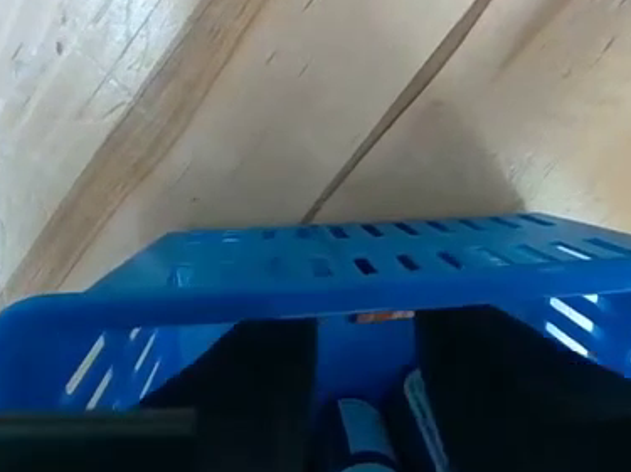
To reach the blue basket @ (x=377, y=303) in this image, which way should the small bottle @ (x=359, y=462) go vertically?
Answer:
up
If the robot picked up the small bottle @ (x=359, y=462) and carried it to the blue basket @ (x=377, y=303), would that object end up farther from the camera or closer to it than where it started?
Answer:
closer
